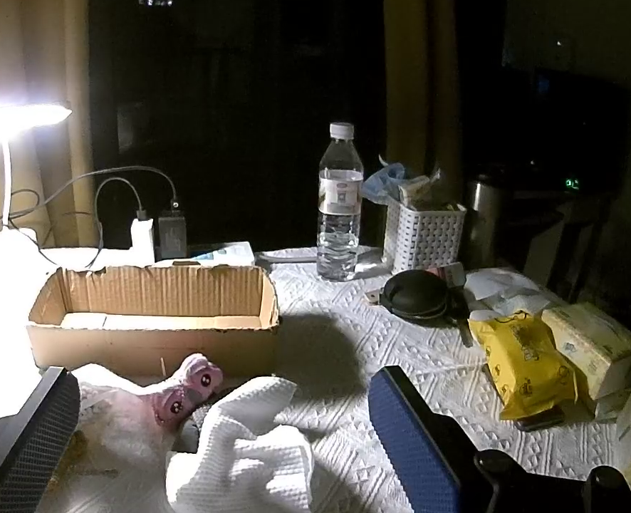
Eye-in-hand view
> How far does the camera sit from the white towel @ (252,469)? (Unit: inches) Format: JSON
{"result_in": 12.0}
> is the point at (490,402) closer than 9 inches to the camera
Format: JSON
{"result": false}
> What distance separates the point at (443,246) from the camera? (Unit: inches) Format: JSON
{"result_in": 25.6}
